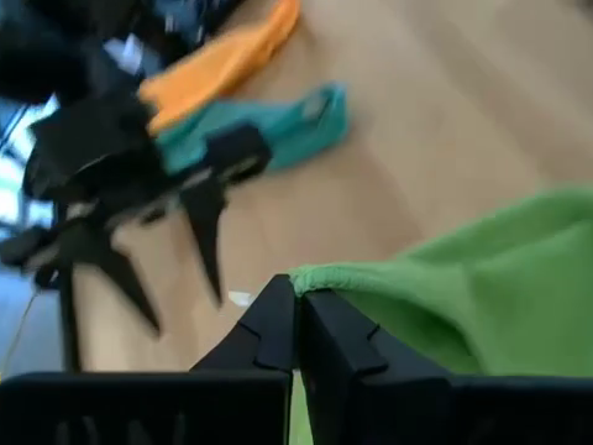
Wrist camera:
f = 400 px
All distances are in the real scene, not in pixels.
Prompt: Could you work out the distance between the point at (155,24) and the point at (434,124)?
Response: Approx. 43.0 centimetres

Prompt: What is the distance between the point at (330,251) and the lime green towel at (323,283), measured point to point?
Response: Approx. 30.1 centimetres

Prompt: Work out how far the point at (309,90) is from the point at (402,228).
Response: Approx. 20.3 centimetres

